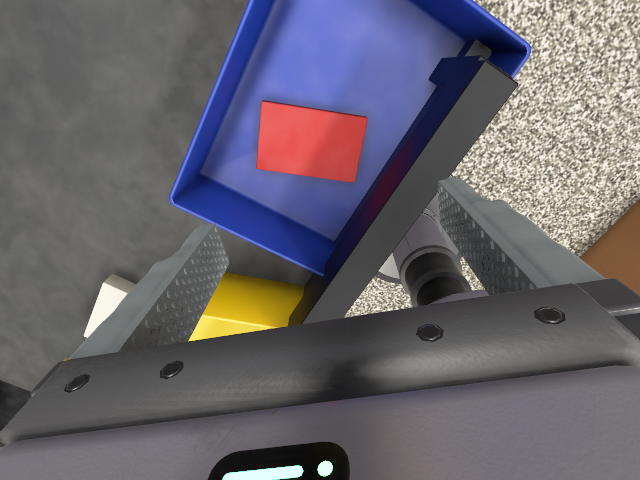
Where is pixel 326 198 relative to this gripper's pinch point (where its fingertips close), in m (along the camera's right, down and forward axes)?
(0.006, -0.053, 0.357)

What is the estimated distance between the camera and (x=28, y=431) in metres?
0.066

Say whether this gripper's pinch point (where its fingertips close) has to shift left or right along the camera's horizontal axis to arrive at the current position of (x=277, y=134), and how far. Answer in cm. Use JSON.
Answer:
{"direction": "left", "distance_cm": 6.0}

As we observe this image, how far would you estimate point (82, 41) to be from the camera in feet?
1.548

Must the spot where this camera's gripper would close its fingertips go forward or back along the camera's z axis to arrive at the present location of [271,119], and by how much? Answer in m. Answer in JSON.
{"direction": "forward", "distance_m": 0.293}

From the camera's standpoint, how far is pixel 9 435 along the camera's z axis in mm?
66

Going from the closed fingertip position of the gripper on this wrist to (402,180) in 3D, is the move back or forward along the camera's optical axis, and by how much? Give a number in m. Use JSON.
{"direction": "forward", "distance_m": 0.188}

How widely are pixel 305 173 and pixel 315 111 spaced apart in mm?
83

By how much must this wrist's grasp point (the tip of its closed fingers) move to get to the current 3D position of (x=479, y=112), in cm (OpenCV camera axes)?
(14.5, -11.1, 15.7)

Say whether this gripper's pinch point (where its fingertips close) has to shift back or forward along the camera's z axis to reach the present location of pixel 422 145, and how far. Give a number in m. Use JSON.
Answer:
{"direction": "forward", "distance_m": 0.180}

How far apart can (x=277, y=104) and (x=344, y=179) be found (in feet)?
0.439

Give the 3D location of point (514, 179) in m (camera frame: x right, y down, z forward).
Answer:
(0.741, -0.230, 1.398)

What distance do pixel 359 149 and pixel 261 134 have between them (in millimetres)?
133

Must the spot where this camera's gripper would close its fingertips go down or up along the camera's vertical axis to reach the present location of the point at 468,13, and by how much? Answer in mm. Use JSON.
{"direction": "up", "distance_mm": 216}

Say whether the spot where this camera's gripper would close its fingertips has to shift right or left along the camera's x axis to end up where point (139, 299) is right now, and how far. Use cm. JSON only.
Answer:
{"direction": "left", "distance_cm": 6.6}

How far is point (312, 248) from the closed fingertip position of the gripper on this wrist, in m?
0.330

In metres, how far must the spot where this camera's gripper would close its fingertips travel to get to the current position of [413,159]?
0.218

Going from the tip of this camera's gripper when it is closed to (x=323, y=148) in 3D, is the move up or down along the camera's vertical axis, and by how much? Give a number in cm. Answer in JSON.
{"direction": "up", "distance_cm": 11.6}

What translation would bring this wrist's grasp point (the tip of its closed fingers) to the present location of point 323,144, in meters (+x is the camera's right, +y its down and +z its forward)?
(0.001, -0.121, 0.309)

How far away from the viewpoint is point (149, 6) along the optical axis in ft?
1.485
